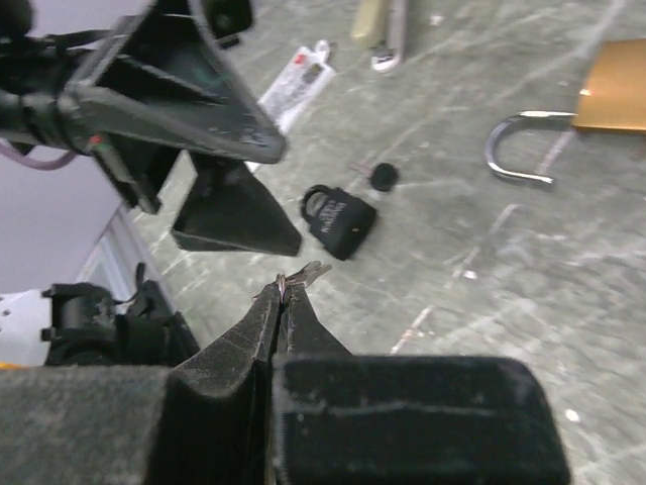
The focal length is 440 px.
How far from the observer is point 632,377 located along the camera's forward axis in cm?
26.6

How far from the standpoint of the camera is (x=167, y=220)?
2.065 feet

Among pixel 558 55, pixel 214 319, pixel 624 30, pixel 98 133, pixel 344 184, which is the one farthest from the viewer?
pixel 214 319

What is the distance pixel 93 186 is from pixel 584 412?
69.6 cm

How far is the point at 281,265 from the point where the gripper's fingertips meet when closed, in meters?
0.319

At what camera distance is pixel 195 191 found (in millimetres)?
255

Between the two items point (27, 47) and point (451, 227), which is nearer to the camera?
point (27, 47)

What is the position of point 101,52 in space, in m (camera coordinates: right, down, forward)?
(-0.094, -0.081, 0.181)

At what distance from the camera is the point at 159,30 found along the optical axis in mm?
198

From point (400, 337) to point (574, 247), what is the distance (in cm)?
14.4

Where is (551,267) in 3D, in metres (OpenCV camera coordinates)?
(0.158, 0.017, 0.310)

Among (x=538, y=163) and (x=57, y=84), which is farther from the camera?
(x=538, y=163)

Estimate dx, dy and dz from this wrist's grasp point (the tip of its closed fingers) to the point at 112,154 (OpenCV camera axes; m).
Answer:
(-0.084, -0.058, 0.047)

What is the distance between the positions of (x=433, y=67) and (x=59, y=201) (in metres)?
0.582

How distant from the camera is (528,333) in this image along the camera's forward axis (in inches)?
12.07

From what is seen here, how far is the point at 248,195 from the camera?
253mm

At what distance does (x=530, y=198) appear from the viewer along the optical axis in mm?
331

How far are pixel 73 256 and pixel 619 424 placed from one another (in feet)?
2.510

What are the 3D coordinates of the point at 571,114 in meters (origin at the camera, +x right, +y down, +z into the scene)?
(0.183, -0.094, 0.328)

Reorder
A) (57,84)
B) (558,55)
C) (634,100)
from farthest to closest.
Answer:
(558,55)
(634,100)
(57,84)

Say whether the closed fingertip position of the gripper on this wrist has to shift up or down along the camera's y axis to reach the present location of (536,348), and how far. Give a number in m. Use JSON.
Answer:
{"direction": "down", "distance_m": 0.053}

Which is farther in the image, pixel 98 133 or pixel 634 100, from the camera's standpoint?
pixel 634 100

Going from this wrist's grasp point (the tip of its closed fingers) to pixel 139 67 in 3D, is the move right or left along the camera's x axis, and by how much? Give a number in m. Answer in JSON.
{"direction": "left", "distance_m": 0.065}

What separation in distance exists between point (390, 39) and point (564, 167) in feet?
0.717

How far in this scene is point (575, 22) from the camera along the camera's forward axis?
1.140 ft

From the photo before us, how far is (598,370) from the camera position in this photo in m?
0.277

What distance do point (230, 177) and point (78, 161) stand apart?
20.02 inches
